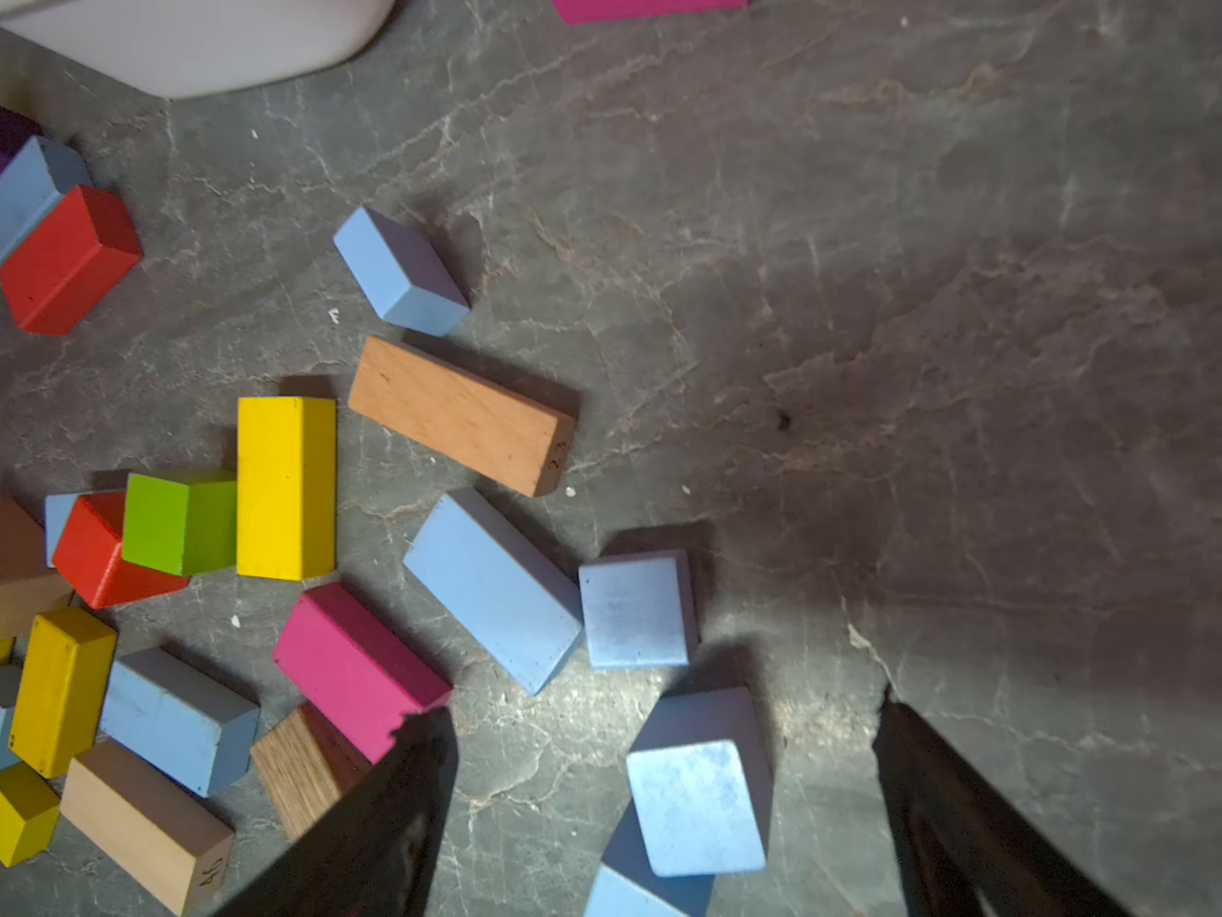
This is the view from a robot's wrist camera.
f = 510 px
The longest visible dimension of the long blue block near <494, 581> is 6 cm.
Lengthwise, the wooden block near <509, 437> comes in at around 8 cm.
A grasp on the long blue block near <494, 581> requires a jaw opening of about 3 cm.
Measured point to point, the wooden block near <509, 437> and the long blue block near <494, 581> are 4 cm apart.
